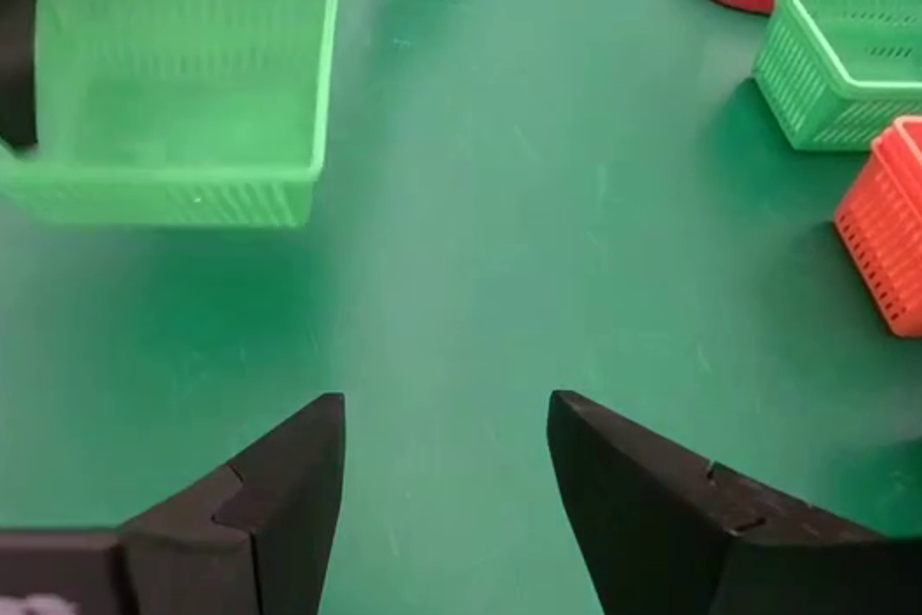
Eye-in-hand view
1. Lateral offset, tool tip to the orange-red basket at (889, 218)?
It's 10.3 in right.
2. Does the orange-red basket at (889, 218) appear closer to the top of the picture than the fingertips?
Yep.
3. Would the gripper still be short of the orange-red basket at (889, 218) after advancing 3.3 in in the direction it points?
yep
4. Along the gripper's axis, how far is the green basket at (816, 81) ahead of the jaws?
11.2 in more.
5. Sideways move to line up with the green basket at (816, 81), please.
It comes to 10.1 in right.
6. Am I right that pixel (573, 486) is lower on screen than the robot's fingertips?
Yep.
